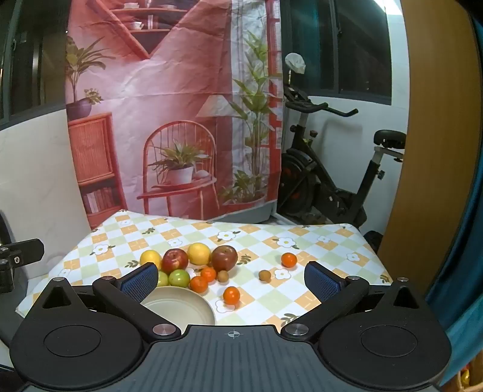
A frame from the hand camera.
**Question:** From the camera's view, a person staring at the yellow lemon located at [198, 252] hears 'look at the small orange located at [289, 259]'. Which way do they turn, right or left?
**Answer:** right

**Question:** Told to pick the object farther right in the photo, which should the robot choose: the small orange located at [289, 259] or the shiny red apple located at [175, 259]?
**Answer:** the small orange

